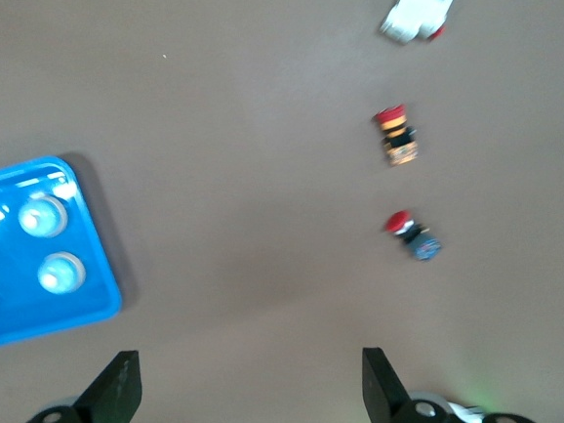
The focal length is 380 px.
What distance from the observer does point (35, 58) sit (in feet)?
1.78

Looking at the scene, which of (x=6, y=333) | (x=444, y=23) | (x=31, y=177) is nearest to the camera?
(x=444, y=23)

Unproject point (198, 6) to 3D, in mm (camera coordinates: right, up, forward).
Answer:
(-116, 284, 523)

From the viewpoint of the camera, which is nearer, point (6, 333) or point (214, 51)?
point (214, 51)

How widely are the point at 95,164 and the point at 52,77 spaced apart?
13.7cm

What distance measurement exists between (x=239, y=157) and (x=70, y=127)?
259mm

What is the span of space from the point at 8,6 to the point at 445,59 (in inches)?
24.40

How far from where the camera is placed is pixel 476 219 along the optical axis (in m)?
0.57

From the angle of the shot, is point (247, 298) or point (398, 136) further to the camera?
point (247, 298)

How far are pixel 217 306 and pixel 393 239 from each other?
0.986 feet

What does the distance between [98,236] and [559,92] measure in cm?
69.8

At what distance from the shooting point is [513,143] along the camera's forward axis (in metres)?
0.55

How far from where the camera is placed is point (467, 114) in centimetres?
54.0

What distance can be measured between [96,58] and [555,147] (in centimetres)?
67.4

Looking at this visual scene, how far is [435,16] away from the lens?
48.6 centimetres

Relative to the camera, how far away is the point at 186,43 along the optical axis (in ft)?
1.75

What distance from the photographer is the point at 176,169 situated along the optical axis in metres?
0.57

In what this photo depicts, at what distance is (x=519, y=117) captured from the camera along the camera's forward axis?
538 millimetres

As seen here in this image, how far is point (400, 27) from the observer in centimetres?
49.1

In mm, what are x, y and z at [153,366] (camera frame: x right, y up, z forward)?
(-222, -268, 641)

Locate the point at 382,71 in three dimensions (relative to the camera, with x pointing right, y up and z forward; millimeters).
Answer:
(141, 195, 533)

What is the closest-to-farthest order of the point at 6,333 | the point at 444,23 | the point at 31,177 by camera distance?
the point at 444,23
the point at 31,177
the point at 6,333
